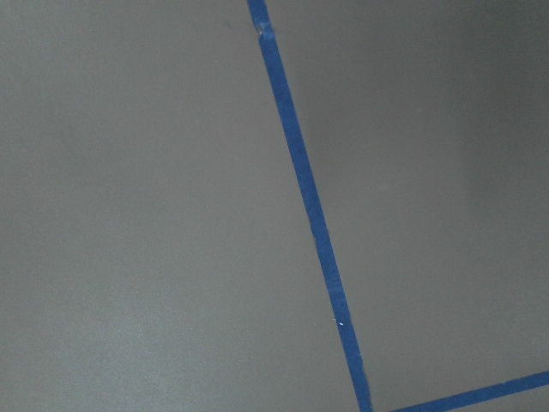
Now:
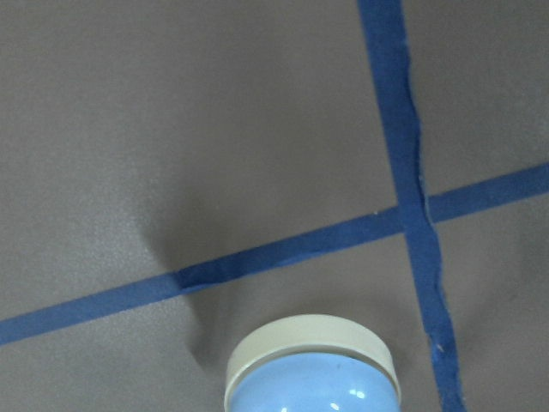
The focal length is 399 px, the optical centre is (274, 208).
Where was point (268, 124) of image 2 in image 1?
[304, 377]
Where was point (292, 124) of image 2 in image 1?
[314, 378]
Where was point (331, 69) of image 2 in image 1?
[331, 357]
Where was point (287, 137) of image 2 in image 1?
[312, 383]
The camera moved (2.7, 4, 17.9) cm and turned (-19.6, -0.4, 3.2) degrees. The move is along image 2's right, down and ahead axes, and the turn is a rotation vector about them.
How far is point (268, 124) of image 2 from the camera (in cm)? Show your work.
In image 1: (304, 377)
Lens distortion: small
With the camera's turn undone = (304, 377) rotated by (19.6, 0.4, -3.2) degrees = (309, 230)
Disparity in y = 230 - 124 = 106 px
Pixels from centre = 230 - 208 = 22 px
Depth = (focal length * move down - pixels from centre * move ahead) / disparity = (399 * 4 - 22 * 17.9) / 106 = (1596 - 393.8) / 106 = 1202.2 / 106 = 11.3 cm
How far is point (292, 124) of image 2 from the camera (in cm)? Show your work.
In image 1: (314, 378)
Lens distortion: small
With the camera's turn undone = (314, 378) rotated by (19.6, 0.4, -3.2) degrees = (319, 230)
Disparity in y = 230 - 124 = 106 px
Pixels from centre = 230 - 208 = 22 px
Depth = (focal length * move down - pixels from centre * move ahead) / disparity = (399 * 4 - 22 * 17.9) / 106 = (1596 - 393.8) / 106 = 1202.2 / 106 = 11.3 cm
